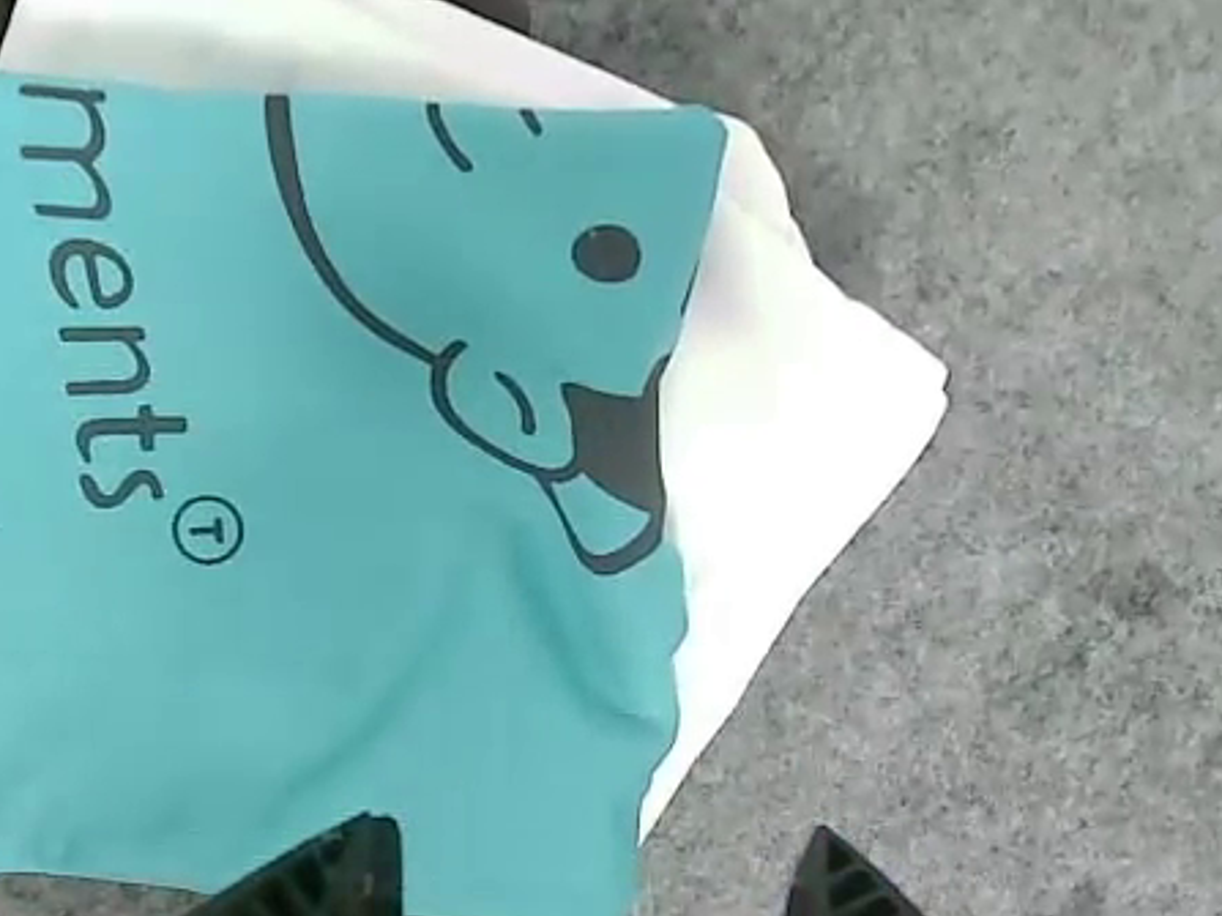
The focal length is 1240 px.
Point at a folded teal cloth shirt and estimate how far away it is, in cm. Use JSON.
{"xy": [192, 463], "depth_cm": 20.3}
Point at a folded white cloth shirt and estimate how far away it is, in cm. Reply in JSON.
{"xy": [791, 408], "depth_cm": 20.5}
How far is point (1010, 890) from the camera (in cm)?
26.7
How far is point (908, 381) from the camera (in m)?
0.206
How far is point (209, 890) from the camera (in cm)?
22.8
